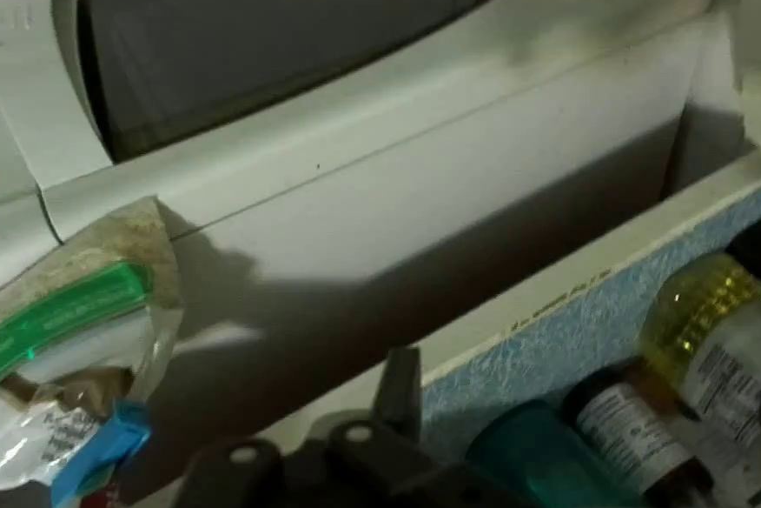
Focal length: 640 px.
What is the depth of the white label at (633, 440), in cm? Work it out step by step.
Actual size ~ 6.3 cm
Edges: (594, 396), (665, 475)
Size in the image = sqrt((665 - 594)**2 + (475 - 396)**2) = 106 px
Distance from the camera = focal length * actual size / size in the image = 640 * 6.3 / 106 = 38.0 cm
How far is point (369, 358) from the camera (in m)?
0.442
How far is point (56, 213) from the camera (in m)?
0.262
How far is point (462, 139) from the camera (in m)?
0.345
